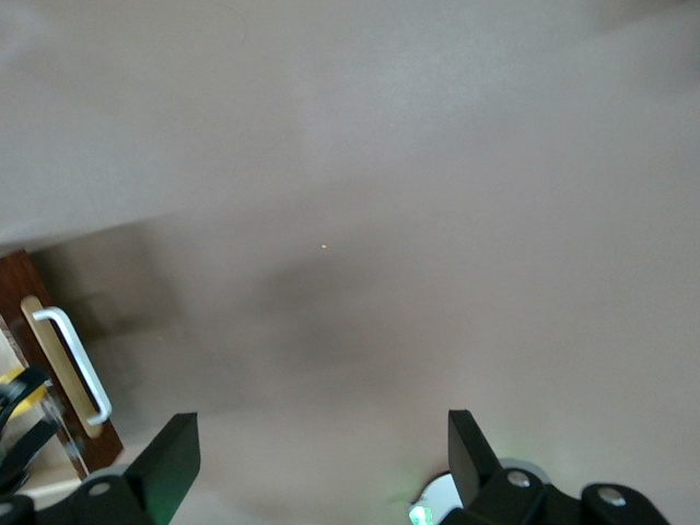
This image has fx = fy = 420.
ok so the spot at pixel 229,199 and the spot at pixel 340,426, which one is further away from the camera in this shot
spot at pixel 340,426
ok so the spot at pixel 220,270 and the spot at pixel 415,42, which one is further away from the camera in this shot
spot at pixel 220,270
ok so the spot at pixel 247,132 and the spot at pixel 553,424, which one is further away from the camera in this shot
spot at pixel 553,424
the depth at the spot at pixel 556,259 in centimeters? No need to be exact.
62
Judging from the image, how far is the spot at pixel 247,132 from the spot at pixel 553,424 in centimeters? No need to be exact.
67
